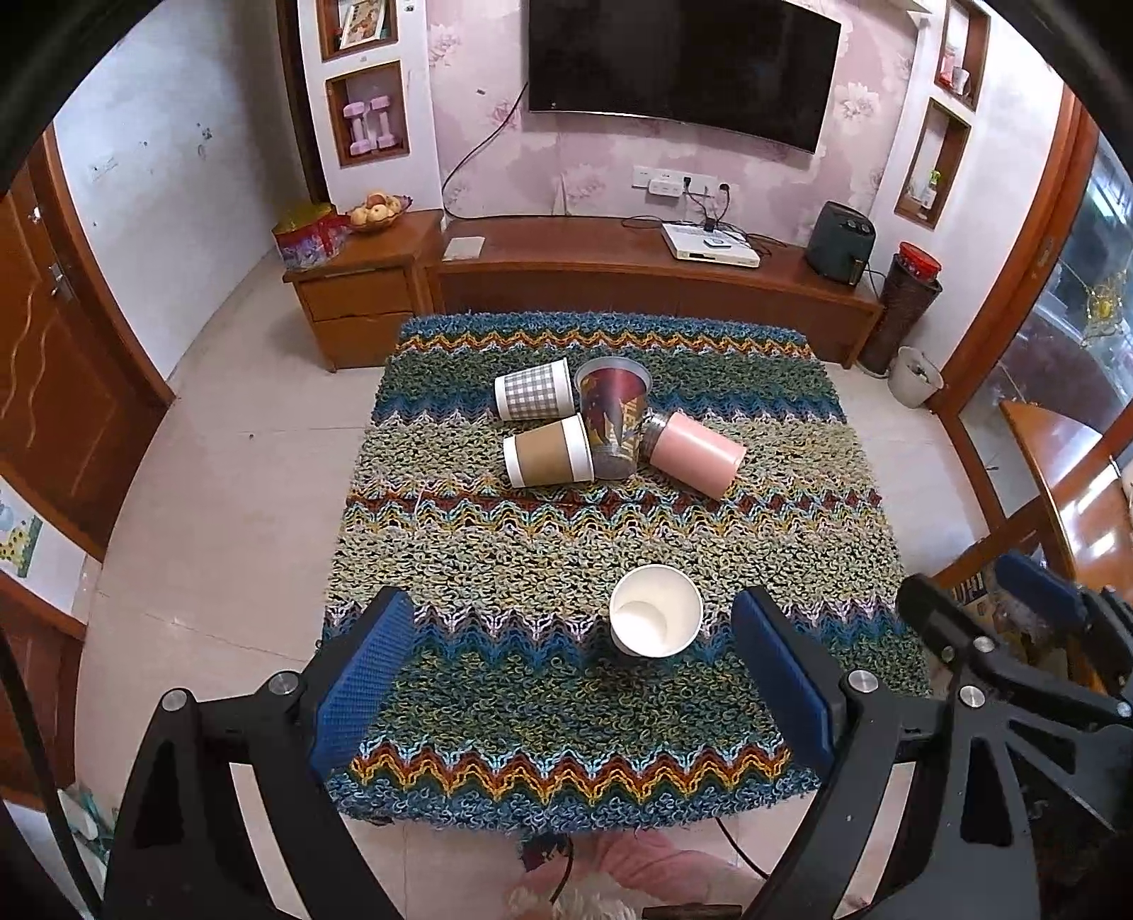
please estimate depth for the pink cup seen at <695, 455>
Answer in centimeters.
~42.8 centimeters
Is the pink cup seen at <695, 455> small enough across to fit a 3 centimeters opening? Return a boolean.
false
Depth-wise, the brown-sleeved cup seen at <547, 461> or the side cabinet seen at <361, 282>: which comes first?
the brown-sleeved cup
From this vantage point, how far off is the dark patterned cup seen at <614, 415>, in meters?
~0.439 meters
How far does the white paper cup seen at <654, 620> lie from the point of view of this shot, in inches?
~13.6 inches
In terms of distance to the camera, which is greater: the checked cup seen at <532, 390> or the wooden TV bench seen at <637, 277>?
the wooden TV bench
